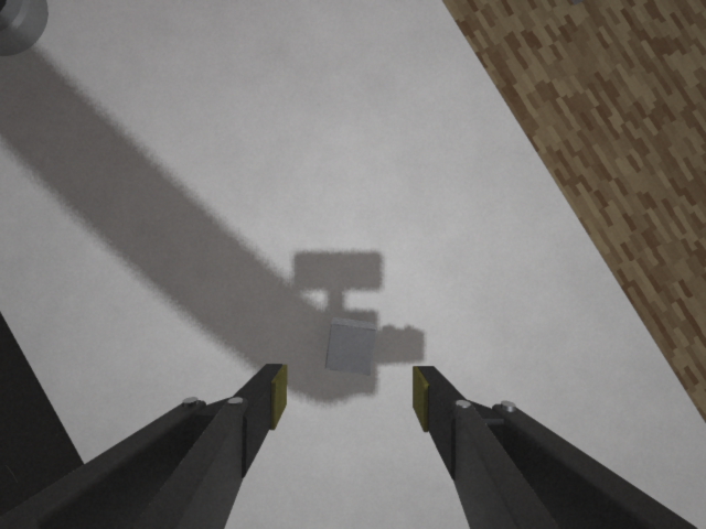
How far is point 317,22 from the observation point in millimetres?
301

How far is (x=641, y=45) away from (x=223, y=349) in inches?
65.27

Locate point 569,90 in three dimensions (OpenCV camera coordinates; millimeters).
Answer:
(781, -626, 1052)

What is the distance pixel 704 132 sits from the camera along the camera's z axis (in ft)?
3.44

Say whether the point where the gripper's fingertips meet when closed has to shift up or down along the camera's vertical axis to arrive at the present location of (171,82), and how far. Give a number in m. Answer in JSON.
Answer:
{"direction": "up", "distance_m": 0.246}

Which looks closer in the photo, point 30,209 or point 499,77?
point 30,209

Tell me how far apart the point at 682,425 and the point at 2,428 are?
842mm

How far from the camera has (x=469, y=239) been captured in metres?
0.29

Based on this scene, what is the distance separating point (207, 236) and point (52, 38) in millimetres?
261

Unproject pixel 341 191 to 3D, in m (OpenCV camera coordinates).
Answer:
(-0.012, -0.074, 0.295)

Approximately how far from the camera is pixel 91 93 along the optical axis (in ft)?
0.97

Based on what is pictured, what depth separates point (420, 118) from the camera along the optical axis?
0.30 m

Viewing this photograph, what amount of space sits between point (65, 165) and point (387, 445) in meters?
0.43

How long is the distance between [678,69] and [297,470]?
1715 millimetres

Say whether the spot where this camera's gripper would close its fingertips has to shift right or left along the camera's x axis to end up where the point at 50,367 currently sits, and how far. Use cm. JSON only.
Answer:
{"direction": "left", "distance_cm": 29.6}

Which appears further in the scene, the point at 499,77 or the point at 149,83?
the point at 499,77

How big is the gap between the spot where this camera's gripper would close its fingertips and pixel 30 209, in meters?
0.37

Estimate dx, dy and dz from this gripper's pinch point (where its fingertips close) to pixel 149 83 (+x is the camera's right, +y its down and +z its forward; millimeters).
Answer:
(-206, -245, 153)

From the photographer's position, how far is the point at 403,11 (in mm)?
302

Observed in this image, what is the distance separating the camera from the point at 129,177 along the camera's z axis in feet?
0.96

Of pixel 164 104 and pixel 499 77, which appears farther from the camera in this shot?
pixel 499 77

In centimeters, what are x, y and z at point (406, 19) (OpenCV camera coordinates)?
(5.5, -25.4, 30.1)

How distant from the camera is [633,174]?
1042 millimetres

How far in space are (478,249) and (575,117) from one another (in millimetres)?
1135

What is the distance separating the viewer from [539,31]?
1059 mm
